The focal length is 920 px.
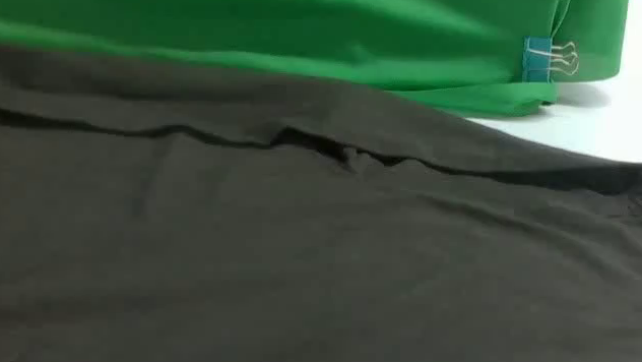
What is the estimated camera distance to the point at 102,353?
1.189 ft

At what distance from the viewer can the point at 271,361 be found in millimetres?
368

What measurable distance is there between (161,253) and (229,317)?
5.8 centimetres

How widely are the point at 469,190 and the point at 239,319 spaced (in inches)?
6.66

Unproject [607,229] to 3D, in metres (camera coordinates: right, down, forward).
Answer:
(0.151, 0.025, 0.473)

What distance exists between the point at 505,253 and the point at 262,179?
13.4 cm

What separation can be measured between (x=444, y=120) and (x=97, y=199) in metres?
0.21

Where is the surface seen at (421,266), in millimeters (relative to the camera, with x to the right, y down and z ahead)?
(47, 41, 432)

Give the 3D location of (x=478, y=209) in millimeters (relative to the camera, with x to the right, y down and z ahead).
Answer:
(83, 15, 481)

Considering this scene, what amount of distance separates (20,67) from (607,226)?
352mm

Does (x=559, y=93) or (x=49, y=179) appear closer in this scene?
(x=49, y=179)

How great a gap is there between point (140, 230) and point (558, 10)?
325 mm

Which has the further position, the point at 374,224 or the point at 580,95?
the point at 580,95

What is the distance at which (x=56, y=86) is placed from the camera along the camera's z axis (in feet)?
1.86

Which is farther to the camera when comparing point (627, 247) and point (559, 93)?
point (559, 93)

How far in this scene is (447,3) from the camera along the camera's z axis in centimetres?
60.6

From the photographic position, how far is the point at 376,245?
17.57 inches

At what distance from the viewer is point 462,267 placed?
43.4 centimetres

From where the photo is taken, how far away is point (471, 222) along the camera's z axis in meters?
0.47

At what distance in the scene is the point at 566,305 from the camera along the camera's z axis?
412 millimetres

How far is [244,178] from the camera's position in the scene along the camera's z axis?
0.49 metres
